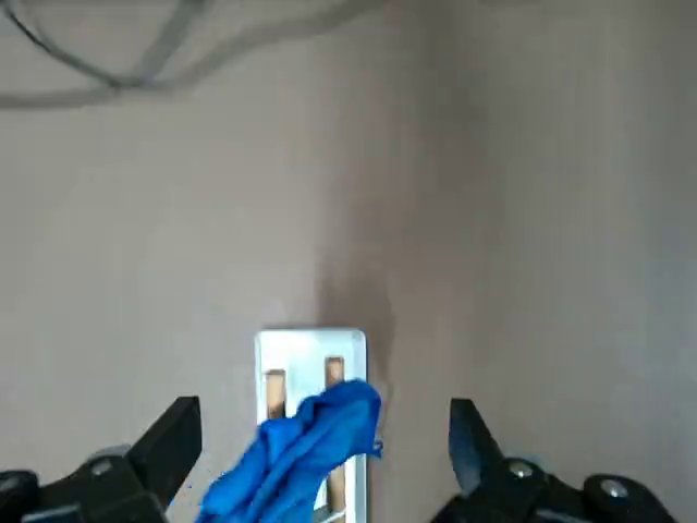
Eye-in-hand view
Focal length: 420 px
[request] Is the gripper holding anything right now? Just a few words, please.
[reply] No, its jaws look empty.
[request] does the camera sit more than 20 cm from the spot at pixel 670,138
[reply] yes
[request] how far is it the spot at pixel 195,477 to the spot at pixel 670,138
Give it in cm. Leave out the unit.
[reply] 59.2
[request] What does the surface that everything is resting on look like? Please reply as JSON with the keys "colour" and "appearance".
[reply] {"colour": "greyish beige", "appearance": "plain and smooth, with soft shadows"}
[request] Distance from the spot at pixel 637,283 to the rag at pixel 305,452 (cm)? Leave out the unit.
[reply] 37.0
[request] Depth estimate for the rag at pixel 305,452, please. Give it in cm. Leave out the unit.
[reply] 27.1
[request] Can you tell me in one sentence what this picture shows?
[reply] A crumpled blue cloth lies over a pale rectangular object with brown strips on a plain greyish-beige surface, with black gripper parts at the lower left and right and a dark cable at the top left.
